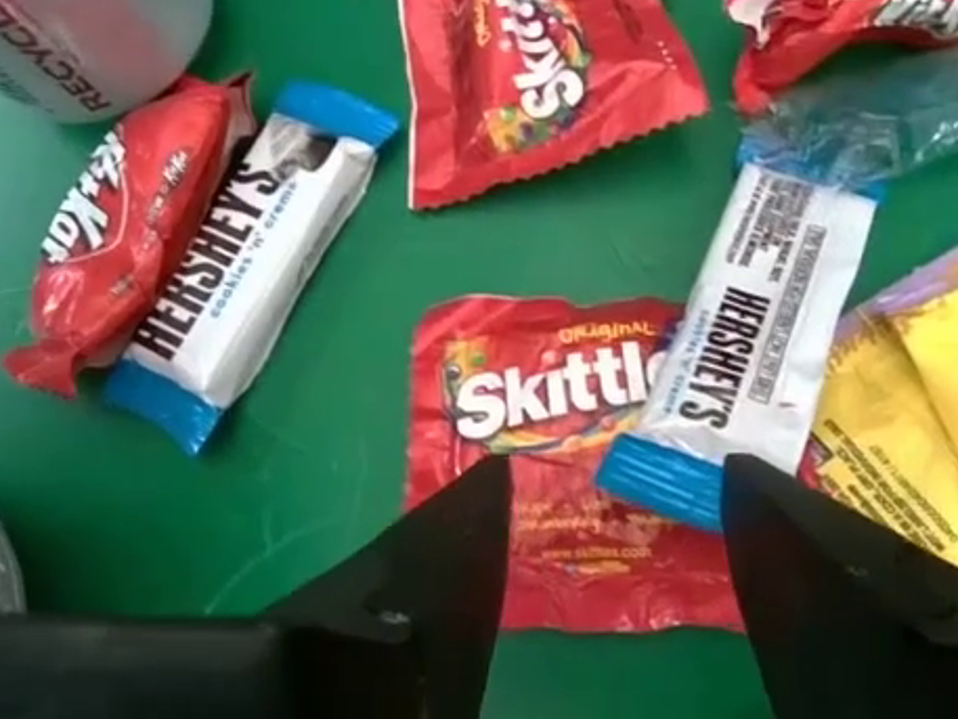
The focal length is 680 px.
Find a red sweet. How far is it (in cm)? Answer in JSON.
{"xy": [552, 70], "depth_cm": 15.6}
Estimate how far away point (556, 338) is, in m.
0.147
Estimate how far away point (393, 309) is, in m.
0.161
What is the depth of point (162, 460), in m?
0.158
